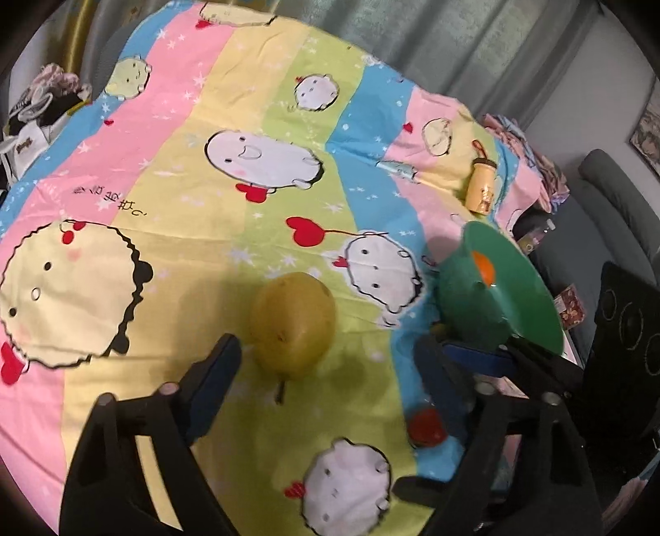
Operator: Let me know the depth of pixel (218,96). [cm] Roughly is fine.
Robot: Approx. 31 cm.
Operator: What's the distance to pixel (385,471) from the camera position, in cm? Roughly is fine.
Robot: Approx. 13 cm.
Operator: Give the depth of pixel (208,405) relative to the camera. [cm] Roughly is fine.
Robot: Approx. 7 cm.
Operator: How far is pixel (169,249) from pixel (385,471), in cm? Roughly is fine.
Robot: Approx. 23 cm.
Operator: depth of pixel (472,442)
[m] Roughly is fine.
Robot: Approx. 0.05 m.
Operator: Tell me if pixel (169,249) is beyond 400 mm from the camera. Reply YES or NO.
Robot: NO.
